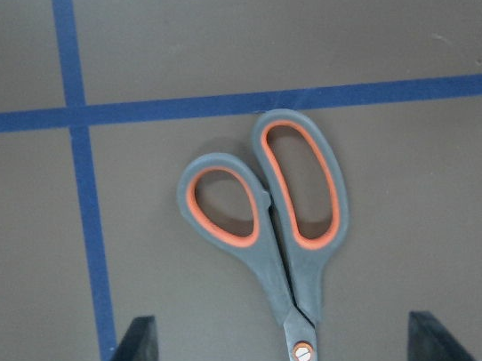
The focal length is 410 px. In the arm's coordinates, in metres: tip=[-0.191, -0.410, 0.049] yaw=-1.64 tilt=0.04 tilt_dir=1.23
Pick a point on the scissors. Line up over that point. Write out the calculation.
Scissors: pixel (293, 293)
Going straight down, the gripper lands at: (277, 284)
Gap right in the image ≈ 0.008 m
Gap up in the image ≈ -0.005 m
Image right, in the arm's axes = (cos(yaw), sin(yaw)) = (cos(-1.64), sin(-1.64)) = (-0.069, -0.998)
Image up, in the arm's axes = (-sin(yaw), cos(yaw)) = (0.998, -0.069)
Move = gap right × image right + gap up × image up = 0.008 × (-0.069, -0.998) + (-0.005) × (0.998, -0.069) = (-0.006, -0.008) m
Goal = tip + move = (-0.191, -0.410) + (-0.006, -0.008) = (-0.197, -0.418) m
Distance to move = √((-0.006)² + (-0.008)²) = 0.010 m
Already lined up (within 0.02 m)? 0.010 < 0.02, so yes
